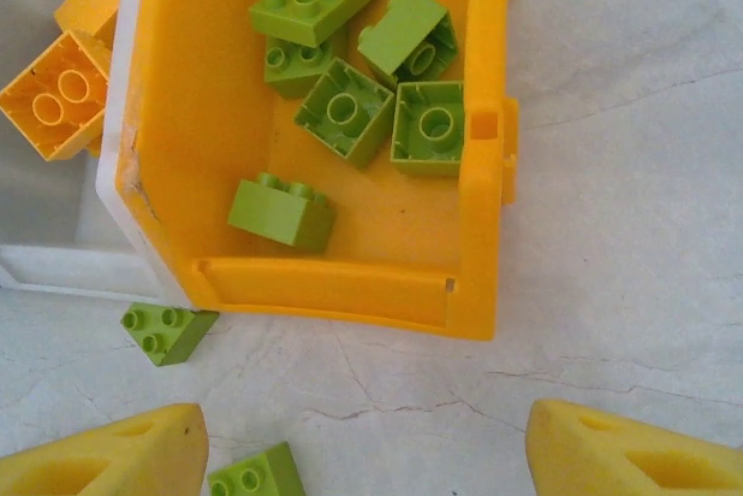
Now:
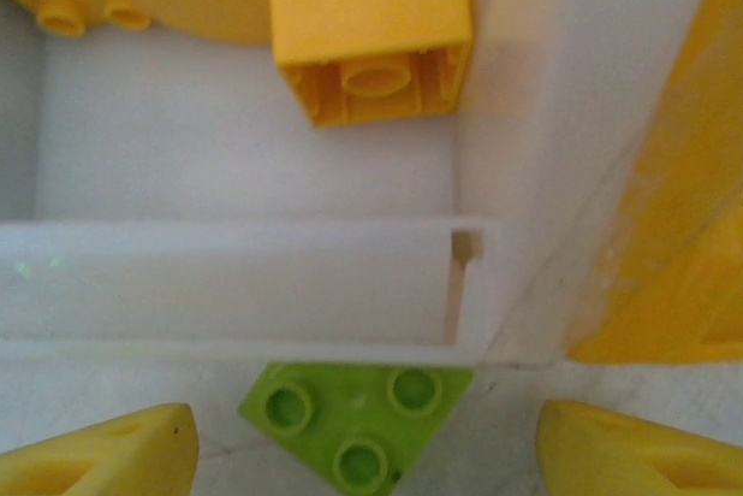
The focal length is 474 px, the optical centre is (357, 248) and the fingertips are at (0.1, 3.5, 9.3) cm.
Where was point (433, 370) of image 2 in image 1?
[172, 308]
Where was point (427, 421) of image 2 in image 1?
[173, 329]
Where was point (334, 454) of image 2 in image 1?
[143, 339]
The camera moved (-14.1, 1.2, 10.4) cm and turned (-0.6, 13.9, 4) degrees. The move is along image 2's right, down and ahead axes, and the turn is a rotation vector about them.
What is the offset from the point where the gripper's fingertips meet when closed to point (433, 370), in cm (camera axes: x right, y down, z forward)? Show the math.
In image 1: (172, 308)
Lens distortion: small
Without the rotation = (172, 308) rotated by (0.6, -13.9, -4) degrees = (28, 330)
Shift in x = 28 - 433 = -405 px
Pixels from centre = 28 - 357 = -329 px
Depth = (focal length * move right - pixels from centre * move ahead) / shift = (474 * (-14.1) - (-329) * 10.4) / (-405) = (-6683.4 - (-3421.6)) / (-405) = -3261.8 / (-405) = 8.1 cm
Right of the camera = (x - centre x) * depth / focal length = (433 - 357) * 8.1 / 474 = 1.3 cm
Down from the camera = (y - centre y) * depth / focal length = (370 - 248) * 8.1 / 474 = 2.1 cm
From the fingertips = (right, down, depth) - fingertips = (1.3, 2.1, 8.1) - (0.1, 3.5, 9.3) = (1.2, -1.4, -1.2) cm
Is that point where the fingertips would close? no
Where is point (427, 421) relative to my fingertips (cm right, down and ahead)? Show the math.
In image 1: (173, 329)
Lens distortion: small
Without the rotation = (173, 329) rotated by (0.6, -13.9, -4) degrees = (32, 353)
Shift in x = 32 - 427 = -395 px
Pixels from centre = 32 - 357 = -325 px
Depth = (focal length * move right - pixels from centre * move ahead) / shift = (474 * (-14.1) - (-325) * 10.4) / (-395) = (-6683.4 - (-3380)) / (-395) = -3303.4 / (-395) = 8.4 cm
Right of the camera = (x - centre x) * depth / focal length = (427 - 357) * 8.4 / 474 = 1.2 cm
Down from the camera = (y - centre y) * depth / focal length = (421 - 248) * 8.4 / 474 = 3.1 cm
From the fingertips = (right, down, depth) - fingertips = (1.2, 3.1, 8.4) - (0.1, 3.5, 9.3) = (1.1, -0.4, -0.9) cm
Is that point where the fingertips would close? yes
